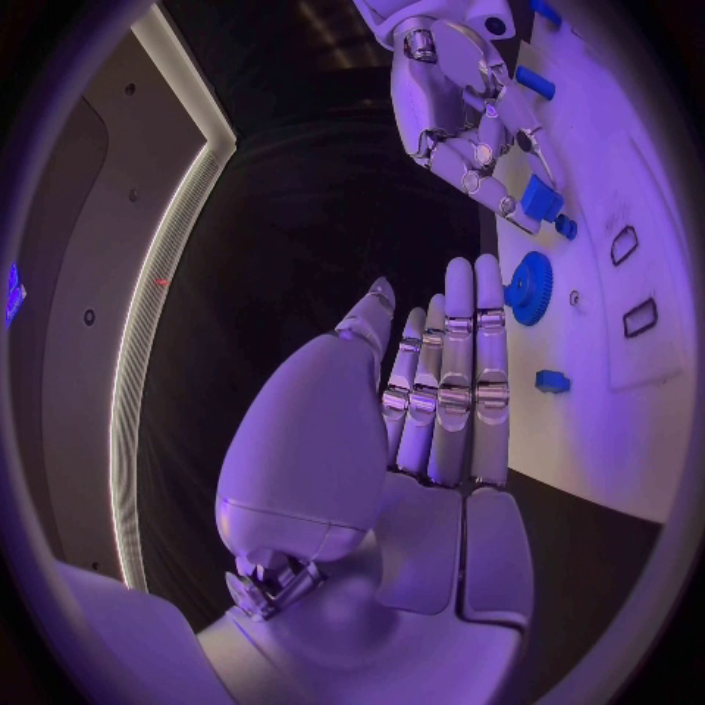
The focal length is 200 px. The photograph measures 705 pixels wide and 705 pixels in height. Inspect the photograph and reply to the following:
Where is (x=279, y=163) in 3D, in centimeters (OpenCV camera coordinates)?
(-40.1, -81.1, 84.3)

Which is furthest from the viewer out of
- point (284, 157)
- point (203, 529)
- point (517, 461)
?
point (284, 157)

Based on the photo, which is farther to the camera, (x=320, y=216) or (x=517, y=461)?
(x=320, y=216)

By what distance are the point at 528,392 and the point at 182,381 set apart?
1.13 meters

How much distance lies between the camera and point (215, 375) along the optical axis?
27.31 inches

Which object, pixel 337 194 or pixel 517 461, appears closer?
pixel 517 461

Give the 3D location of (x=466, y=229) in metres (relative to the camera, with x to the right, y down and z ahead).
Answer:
(0.405, -0.363, 0.615)

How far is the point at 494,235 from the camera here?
231 mm

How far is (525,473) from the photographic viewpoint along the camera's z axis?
147 mm

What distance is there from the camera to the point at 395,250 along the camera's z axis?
25.98 inches

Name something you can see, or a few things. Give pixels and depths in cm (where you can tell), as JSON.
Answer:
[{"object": "small blue block", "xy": [539, 197]}, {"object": "small blue peg", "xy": [552, 381]}, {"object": "blue gear", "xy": [529, 287], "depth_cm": 14.8}]

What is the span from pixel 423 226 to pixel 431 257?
11.3cm

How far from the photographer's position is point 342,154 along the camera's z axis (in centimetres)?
77.3

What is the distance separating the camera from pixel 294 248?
72.0 centimetres

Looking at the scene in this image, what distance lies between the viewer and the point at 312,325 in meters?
0.66

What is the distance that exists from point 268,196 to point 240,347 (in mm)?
604

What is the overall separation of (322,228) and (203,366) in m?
0.68

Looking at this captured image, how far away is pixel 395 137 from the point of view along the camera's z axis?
76.1 cm
